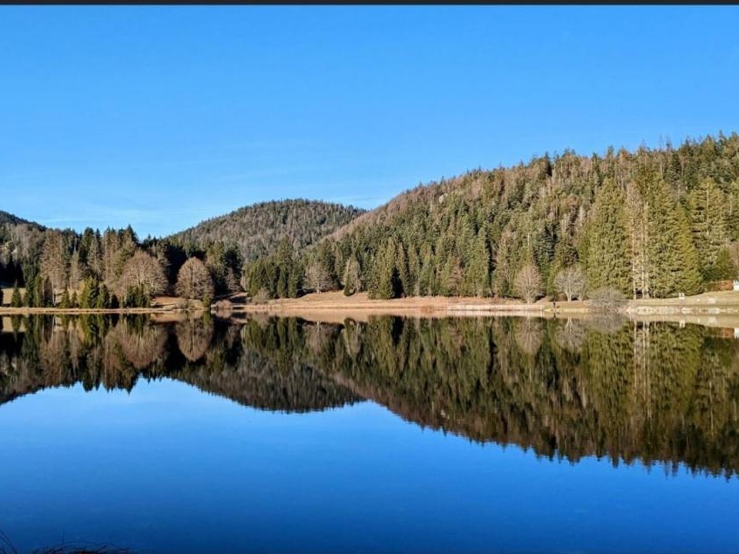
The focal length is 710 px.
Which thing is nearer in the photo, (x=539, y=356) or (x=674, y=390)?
(x=674, y=390)

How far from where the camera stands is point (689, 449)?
1421cm

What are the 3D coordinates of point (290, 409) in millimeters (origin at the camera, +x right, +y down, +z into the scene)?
(-2406, 4065, 21842)

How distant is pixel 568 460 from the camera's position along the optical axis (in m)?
14.0

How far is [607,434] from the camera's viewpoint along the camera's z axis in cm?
1584

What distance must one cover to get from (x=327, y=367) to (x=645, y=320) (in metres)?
37.5

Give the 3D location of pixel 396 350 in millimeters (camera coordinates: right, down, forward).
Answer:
(1480, 3958, 38159)

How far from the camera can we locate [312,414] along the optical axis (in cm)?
2099

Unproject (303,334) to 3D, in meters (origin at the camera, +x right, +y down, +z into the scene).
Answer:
(-5.14, 4.47, 55.86)

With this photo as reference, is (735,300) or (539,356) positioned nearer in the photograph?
(539,356)

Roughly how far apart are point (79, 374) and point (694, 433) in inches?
969

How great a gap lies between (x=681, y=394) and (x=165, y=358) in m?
26.3

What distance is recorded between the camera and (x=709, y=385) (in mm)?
21829

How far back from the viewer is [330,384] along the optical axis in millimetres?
26746

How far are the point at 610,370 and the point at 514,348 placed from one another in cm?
1042

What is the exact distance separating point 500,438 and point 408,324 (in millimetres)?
50928

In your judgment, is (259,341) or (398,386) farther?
(259,341)

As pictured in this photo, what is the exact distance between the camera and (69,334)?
5545 cm

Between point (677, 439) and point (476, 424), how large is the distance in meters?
4.86

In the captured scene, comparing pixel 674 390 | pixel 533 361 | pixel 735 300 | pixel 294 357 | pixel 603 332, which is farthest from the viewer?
pixel 735 300

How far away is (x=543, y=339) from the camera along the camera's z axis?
41638 millimetres

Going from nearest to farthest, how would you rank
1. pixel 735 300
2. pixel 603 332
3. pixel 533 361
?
1. pixel 533 361
2. pixel 603 332
3. pixel 735 300

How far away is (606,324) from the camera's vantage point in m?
55.1
